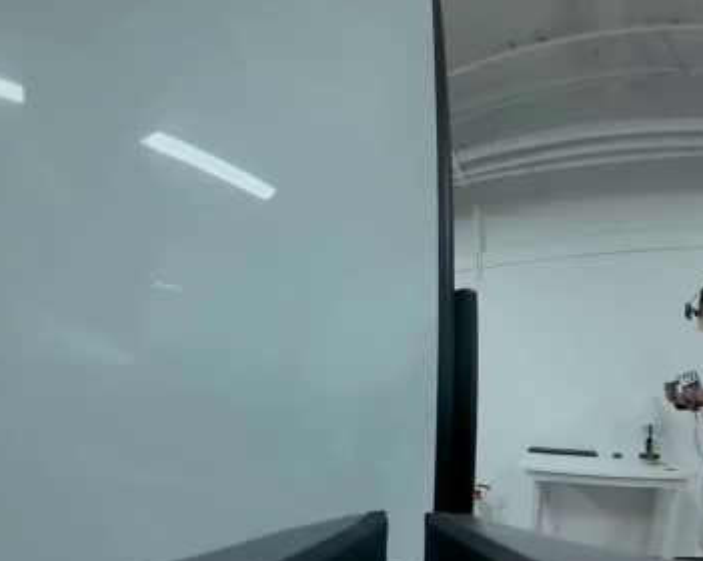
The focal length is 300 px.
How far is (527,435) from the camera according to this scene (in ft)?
5.458

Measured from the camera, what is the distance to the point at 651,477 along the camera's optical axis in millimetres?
768

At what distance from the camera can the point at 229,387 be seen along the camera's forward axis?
3.57 inches

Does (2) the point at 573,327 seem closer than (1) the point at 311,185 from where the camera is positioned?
No

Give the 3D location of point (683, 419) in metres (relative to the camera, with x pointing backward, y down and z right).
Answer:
(-1.059, 0.726, 2.056)

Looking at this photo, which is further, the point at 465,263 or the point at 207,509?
the point at 465,263

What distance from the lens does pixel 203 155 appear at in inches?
4.01

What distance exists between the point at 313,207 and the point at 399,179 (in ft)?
0.271

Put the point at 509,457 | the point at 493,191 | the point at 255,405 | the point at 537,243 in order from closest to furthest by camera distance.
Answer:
the point at 255,405 < the point at 509,457 < the point at 537,243 < the point at 493,191

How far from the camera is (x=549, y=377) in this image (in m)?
1.737

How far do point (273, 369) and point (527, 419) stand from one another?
2222mm

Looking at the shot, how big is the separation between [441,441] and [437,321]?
8.2 cm

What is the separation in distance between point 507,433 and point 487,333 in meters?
0.786

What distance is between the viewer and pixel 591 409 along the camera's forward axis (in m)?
1.472

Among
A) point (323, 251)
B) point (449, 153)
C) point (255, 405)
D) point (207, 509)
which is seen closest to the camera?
point (207, 509)

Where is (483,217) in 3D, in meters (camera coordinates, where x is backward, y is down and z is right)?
(-2.585, -0.602, 1.143)

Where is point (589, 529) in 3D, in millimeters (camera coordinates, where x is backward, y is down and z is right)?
(-1129, 1545, 1529)

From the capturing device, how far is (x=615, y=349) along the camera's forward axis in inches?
60.11

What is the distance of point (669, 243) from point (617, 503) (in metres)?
1.897

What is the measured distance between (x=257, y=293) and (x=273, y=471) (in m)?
0.063

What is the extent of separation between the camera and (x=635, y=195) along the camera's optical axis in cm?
180.7

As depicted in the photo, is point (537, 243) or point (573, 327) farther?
point (537, 243)

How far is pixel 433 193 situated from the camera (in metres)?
0.231
